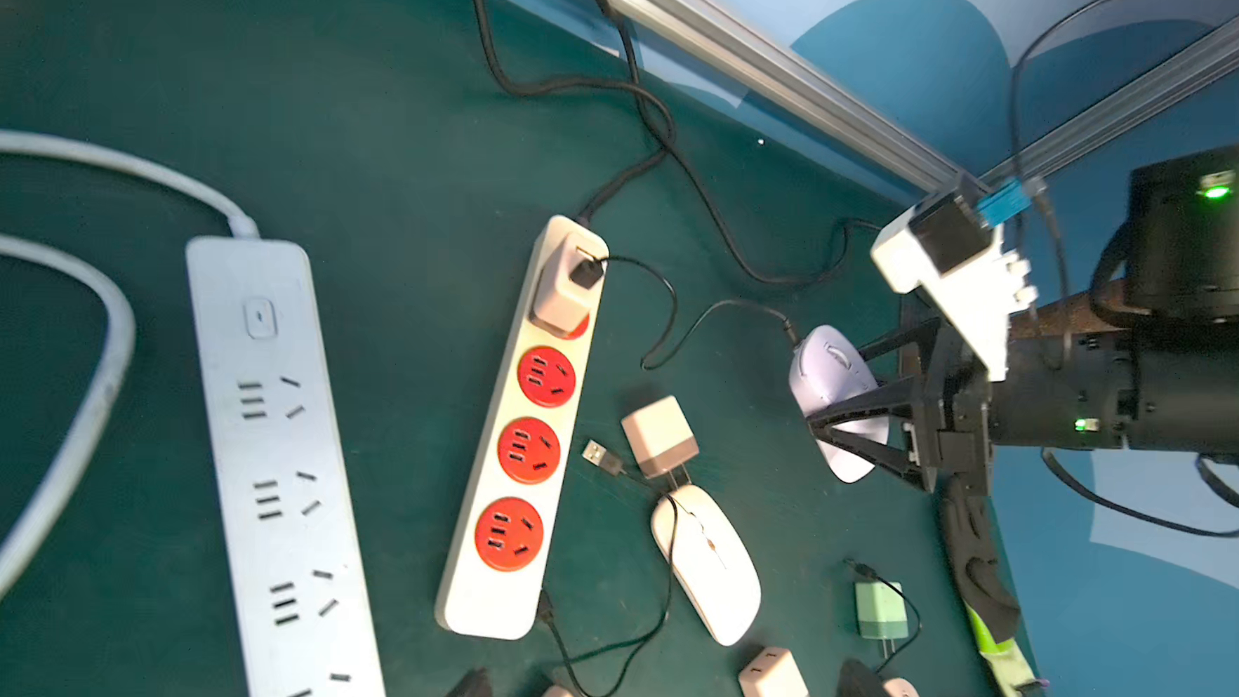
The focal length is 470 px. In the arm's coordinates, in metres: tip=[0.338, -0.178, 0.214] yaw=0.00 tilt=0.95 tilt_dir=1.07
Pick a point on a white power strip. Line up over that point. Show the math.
White power strip: at (297, 575)
Going straight down, the gripper lands at: (467, 615)
Error right in the picture ≈ -0.072 m
Error up in the picture ≈ 0.018 m
Picture right, in the arm's axes = (cos(yaw), sin(yaw)) = (cos(0.00), sin(0.00)) = (1.000, 0.000)
Picture up, in the arm's axes = (-sin(yaw), cos(yaw)) = (0.000, 1.000)
Move = error right × picture right + error up × picture up = -0.072 × (1.000, 0.000) + 0.018 × (0.000, 1.000) = (-0.072, 0.018) m
New position = tip + move = (0.338, -0.178) + (-0.072, 0.018) = (0.266, -0.160) m
Length of the move = √((-0.072)² + 0.018²) = 0.074 m
Lined up to begin with (within 0.02 m)? 0.074 ≥ 0.02, so no
